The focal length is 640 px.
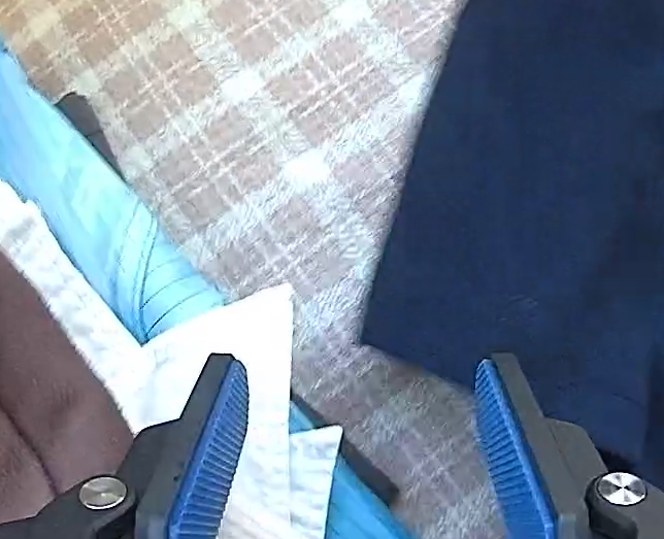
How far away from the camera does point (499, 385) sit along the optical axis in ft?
0.340

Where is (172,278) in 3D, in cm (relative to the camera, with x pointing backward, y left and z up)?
(-15.0, 3.9, -0.3)

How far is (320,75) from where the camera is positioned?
207 mm

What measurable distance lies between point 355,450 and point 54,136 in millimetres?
126

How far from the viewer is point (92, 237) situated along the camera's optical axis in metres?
0.151

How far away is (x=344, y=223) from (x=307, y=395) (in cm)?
5.5

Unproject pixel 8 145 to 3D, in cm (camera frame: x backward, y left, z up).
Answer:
(-15.9, 9.1, 3.2)

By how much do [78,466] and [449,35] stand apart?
0.573 feet

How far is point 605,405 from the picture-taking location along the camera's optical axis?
175 millimetres

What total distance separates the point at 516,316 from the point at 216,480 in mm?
115

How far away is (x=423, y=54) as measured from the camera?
0.207 metres

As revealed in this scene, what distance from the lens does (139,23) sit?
216mm

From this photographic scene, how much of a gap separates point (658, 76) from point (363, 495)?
166 millimetres

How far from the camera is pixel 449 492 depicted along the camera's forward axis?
0.603ft

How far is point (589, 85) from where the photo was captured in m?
0.192

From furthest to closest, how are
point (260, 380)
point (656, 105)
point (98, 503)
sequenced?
point (656, 105) → point (260, 380) → point (98, 503)

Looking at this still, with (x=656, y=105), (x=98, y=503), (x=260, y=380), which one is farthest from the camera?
(x=656, y=105)

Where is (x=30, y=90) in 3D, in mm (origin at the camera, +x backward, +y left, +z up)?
(-163, 88, 50)

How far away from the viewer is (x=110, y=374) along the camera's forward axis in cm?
14.2

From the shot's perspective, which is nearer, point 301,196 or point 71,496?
point 71,496

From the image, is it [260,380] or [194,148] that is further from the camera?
[194,148]

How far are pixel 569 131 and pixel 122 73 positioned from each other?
0.517 feet

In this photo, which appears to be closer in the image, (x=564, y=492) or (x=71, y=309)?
(x=564, y=492)
